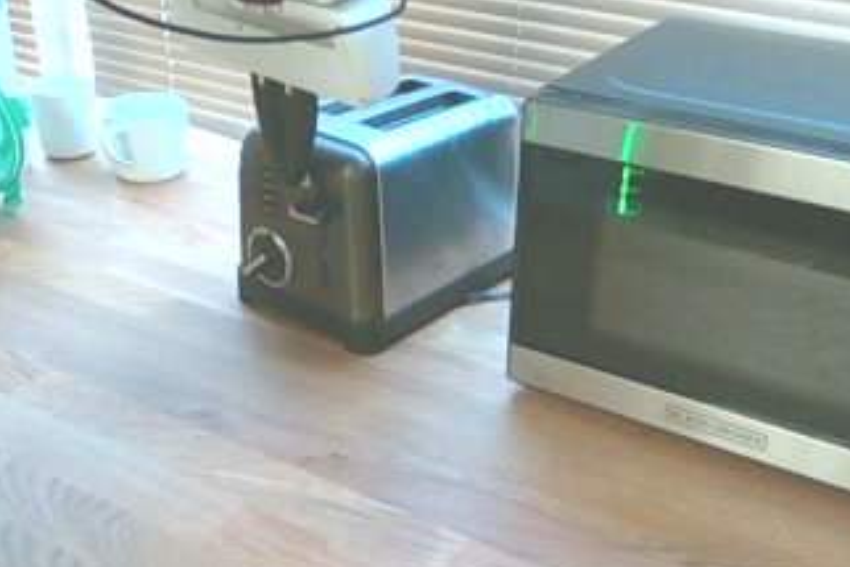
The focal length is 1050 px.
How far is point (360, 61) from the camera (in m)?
0.703
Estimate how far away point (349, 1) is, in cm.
69.0
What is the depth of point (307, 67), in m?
0.744
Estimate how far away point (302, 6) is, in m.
0.700
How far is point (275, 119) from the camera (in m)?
0.811
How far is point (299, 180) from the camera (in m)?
0.834
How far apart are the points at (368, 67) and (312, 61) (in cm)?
5.4
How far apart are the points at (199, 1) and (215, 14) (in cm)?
1.9
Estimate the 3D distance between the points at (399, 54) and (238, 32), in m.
0.130
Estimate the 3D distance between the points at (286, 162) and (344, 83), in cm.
12.1
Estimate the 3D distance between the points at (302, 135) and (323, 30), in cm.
10.6
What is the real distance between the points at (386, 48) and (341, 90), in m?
0.046
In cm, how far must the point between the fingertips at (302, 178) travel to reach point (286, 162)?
2.2
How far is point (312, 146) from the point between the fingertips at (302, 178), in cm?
3.4
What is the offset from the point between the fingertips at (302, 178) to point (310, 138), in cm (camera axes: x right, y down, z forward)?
1.0, -2.6, -3.3
